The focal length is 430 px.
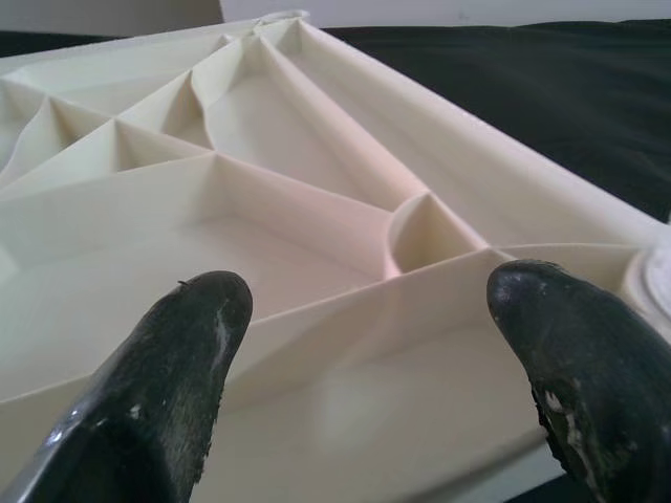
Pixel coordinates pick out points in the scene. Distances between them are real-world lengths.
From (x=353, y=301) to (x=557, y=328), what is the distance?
0.05 m

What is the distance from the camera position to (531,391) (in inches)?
3.88

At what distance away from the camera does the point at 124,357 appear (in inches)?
2.45

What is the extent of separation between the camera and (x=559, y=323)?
0.238 feet

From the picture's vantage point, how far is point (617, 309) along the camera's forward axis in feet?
0.22

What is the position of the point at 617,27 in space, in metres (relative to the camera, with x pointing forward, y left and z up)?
(0.428, -0.289, 0.221)

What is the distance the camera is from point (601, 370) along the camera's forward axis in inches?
2.53

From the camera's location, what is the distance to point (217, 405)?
0.08 metres

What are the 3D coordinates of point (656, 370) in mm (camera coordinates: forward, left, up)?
(60, -46, -18)

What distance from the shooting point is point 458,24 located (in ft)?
1.62

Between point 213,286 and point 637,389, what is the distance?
0.07 metres

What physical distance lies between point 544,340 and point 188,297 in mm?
65

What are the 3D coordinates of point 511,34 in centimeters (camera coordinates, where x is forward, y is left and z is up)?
(45.4, -19.2, 22.8)

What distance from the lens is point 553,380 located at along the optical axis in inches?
2.83

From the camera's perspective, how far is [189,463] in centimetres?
6.5

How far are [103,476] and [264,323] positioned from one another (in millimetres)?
52

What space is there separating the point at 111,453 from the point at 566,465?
72 mm
